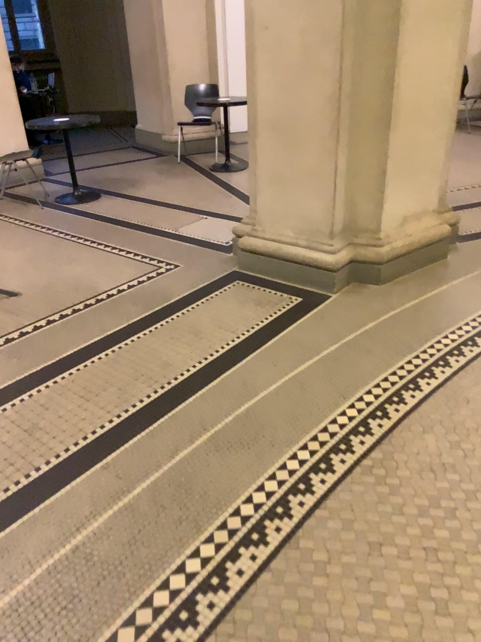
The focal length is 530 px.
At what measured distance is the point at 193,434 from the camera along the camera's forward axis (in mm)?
1995

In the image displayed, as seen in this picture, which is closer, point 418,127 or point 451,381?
point 451,381

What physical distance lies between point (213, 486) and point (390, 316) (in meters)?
1.43

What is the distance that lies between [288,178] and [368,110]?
550mm

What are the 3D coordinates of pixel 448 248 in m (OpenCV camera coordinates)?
(1.39, -0.44, 3.52)

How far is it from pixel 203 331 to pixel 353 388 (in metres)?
0.85

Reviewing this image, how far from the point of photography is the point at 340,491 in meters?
1.72

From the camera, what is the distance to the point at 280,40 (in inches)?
108

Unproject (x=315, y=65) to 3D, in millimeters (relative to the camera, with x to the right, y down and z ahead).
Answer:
(382, -1244, 2654)

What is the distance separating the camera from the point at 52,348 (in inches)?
103

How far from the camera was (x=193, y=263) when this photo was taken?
11.5 ft

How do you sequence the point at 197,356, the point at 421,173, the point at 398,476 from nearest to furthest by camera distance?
the point at 398,476 → the point at 197,356 → the point at 421,173

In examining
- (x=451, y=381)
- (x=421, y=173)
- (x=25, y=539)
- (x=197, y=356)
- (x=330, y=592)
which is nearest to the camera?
(x=330, y=592)

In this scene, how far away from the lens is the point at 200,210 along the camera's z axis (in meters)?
4.56

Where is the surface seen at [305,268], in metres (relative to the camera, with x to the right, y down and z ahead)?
(0.39, -0.27, 3.13)

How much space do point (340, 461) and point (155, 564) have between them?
71 cm

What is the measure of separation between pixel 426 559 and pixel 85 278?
258 centimetres

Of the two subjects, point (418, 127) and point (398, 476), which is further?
point (418, 127)

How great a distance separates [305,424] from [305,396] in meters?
0.18

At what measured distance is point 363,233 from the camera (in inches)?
122

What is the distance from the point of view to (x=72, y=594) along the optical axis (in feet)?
4.69

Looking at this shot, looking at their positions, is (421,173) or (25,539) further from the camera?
(421,173)

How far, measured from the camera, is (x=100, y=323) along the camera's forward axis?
9.25 ft
